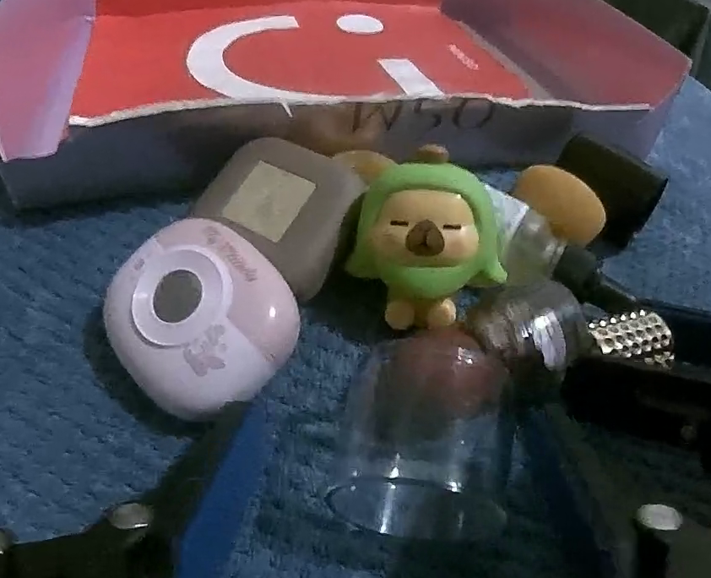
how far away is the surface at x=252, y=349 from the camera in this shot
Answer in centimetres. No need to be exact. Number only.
12

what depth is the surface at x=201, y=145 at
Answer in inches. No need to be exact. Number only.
6

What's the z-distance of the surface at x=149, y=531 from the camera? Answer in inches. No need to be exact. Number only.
3

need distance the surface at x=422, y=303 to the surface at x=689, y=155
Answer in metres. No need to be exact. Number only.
0.27

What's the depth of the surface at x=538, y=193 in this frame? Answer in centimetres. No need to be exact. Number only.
18

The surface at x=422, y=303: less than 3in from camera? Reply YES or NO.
NO

